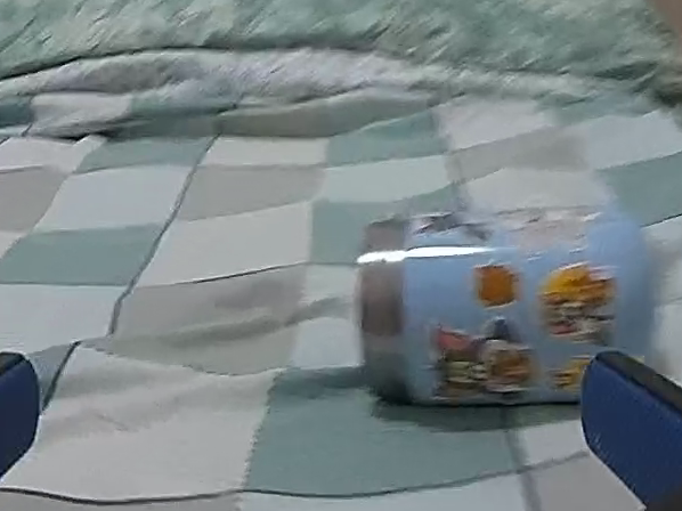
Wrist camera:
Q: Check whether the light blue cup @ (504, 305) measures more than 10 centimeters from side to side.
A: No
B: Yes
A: A
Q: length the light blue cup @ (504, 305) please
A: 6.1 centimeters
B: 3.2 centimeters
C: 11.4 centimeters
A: C
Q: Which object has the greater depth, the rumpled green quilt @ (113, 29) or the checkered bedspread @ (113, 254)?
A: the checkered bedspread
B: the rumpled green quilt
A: B
